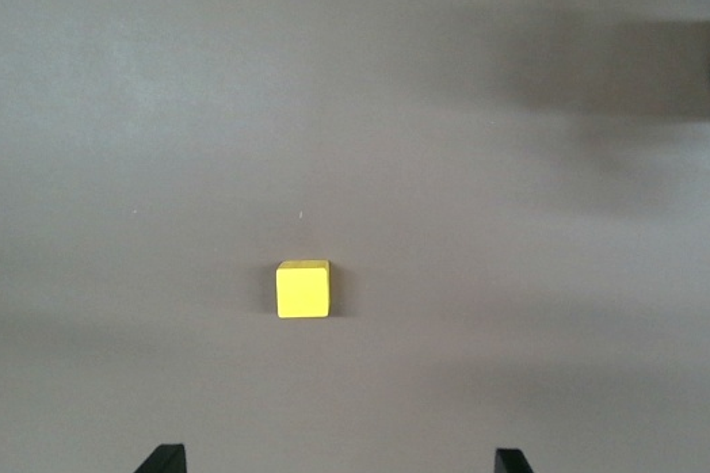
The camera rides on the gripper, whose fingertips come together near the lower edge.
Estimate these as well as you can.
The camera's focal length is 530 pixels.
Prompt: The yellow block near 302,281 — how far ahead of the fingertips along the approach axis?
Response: about 353 mm

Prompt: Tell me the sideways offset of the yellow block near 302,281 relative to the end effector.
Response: left: 61 mm

